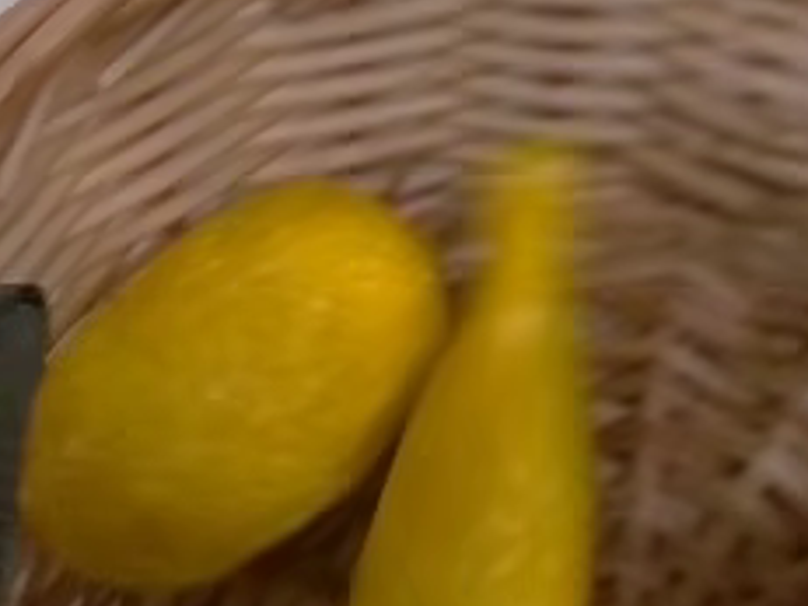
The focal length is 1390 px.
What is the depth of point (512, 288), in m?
0.207
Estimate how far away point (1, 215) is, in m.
0.183
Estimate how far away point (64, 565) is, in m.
0.211
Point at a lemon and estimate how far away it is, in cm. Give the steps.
Location: (236, 387)
Opposite edges: (64, 560), (403, 221)
Span in pixels = √((403 - 64)² + (560 - 221)²) = 479 px
Real span ≈ 7.1 cm
Distance from the camera = focal length × real span / span in pixels = 1390 × 7.1 / 479 = 20.6 cm
